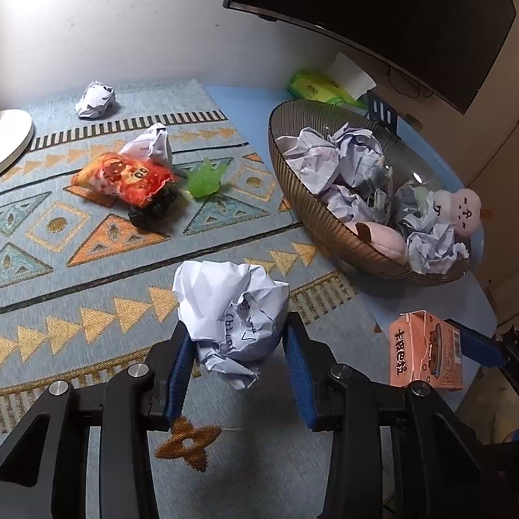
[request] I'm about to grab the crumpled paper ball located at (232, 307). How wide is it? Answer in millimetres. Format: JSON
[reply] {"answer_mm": 41}
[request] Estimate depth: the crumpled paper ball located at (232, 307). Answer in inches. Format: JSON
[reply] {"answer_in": 4}
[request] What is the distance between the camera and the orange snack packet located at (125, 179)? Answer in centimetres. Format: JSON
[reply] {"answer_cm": 19}
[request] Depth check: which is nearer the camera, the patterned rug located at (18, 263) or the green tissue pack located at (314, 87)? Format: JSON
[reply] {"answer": "patterned rug"}
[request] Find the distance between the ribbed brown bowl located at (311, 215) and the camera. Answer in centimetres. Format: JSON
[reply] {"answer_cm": 20}
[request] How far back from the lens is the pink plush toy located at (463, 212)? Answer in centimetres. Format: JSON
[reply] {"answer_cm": 22}
